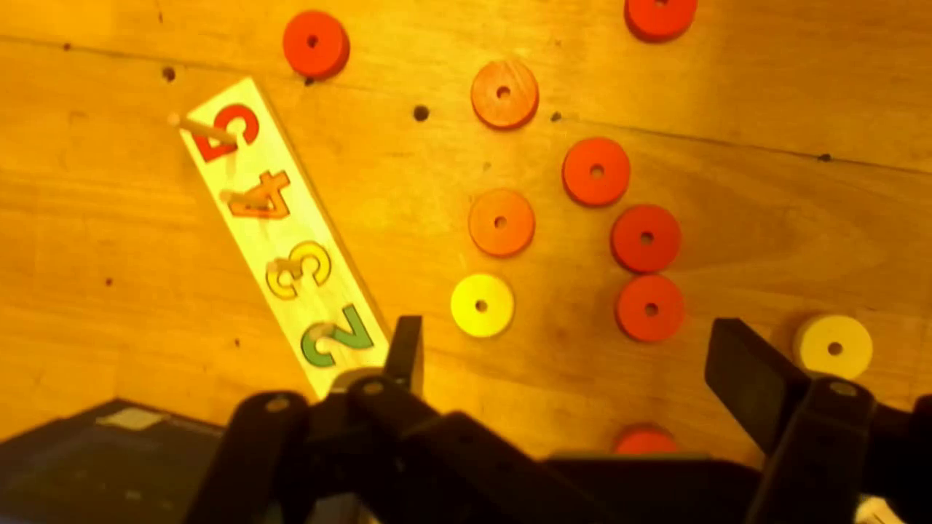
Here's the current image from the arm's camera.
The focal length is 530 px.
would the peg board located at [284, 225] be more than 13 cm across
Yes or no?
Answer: no
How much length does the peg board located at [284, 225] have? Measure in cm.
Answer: about 17.8 cm
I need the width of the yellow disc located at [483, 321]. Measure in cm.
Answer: about 3.5 cm
